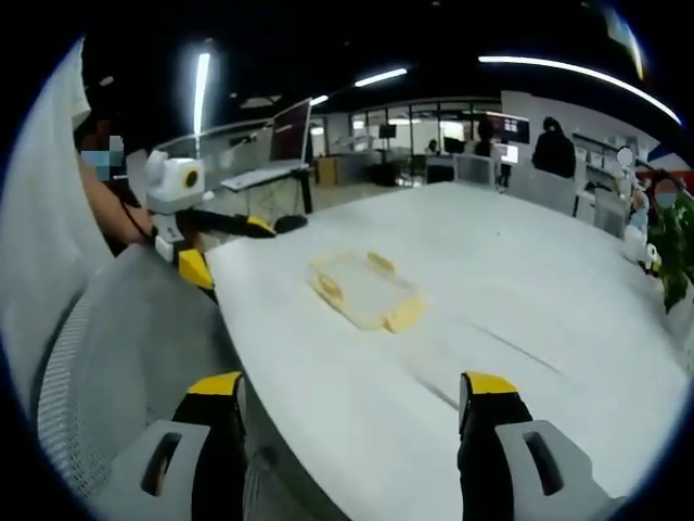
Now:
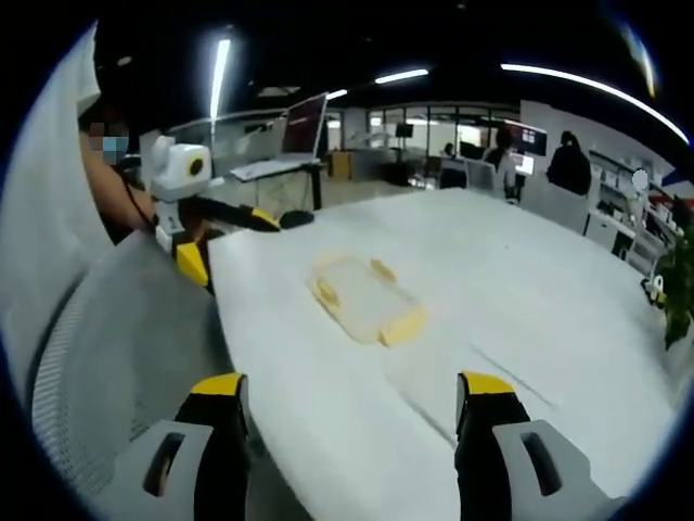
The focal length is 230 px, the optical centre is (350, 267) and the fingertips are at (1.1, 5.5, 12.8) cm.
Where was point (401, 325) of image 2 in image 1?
[404, 311]
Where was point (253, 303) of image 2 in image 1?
[255, 305]
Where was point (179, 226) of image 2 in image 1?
[179, 235]
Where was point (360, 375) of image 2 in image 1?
[368, 360]
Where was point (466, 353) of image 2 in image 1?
[470, 331]
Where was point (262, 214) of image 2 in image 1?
[258, 221]
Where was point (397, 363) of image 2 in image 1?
[403, 346]
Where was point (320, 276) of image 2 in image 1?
[320, 272]
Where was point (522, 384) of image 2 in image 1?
[528, 356]
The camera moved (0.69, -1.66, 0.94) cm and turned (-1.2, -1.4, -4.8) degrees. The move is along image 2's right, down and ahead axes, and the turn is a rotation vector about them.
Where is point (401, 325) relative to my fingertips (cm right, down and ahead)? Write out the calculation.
Same point in image 1: (404, 311)
Lens distortion: too large to triangulate
Depth by eye ~ 27.7 cm
Right of the camera ~ 6.4 cm
Down from the camera ~ 7.3 cm
From the fingertips = (right, down, depth) - fingertips = (6.4, 7.3, 27.7) - (1.1, 5.5, 12.8) = (5.3, 1.8, 14.9) cm
Between the fingers? no
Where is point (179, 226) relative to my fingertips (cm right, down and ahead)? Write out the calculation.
Same point in image 1: (179, 235)
Lens distortion: too large to triangulate
Depth by eye ~ 20.2 cm
Right of the camera ~ -19.0 cm
Down from the camera ~ -4.6 cm
From the fingertips = (right, down, depth) - fingertips = (-19.0, -4.6, 20.2) - (1.1, 5.5, 12.8) = (-20.1, -10.1, 7.4) cm
Between the fingers? no
